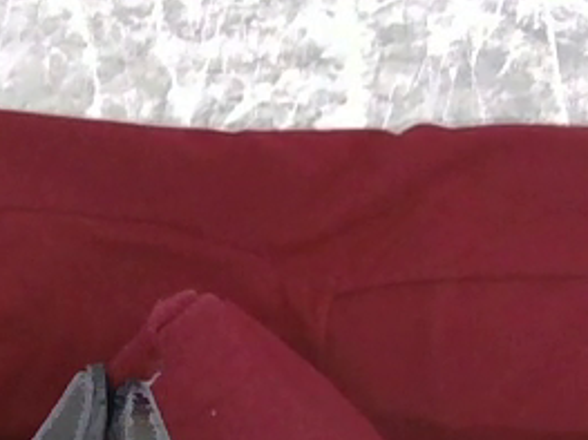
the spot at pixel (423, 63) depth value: 0.436 m
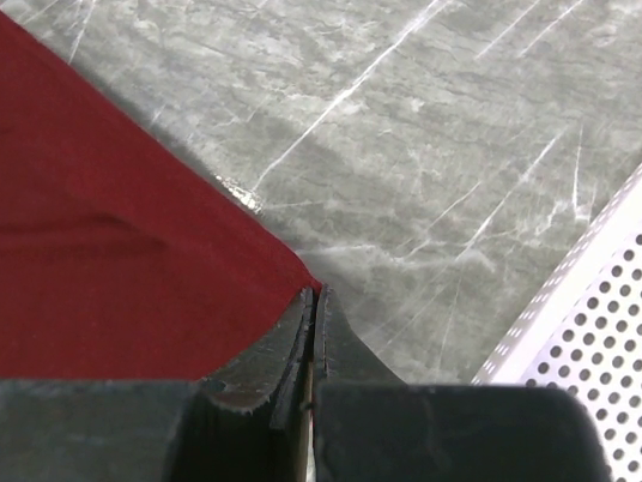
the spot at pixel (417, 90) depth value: 0.286 m
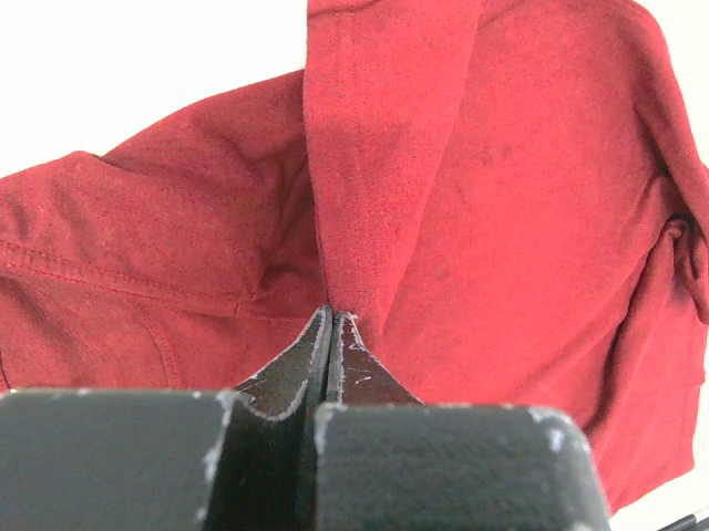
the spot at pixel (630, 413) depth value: 0.402 m
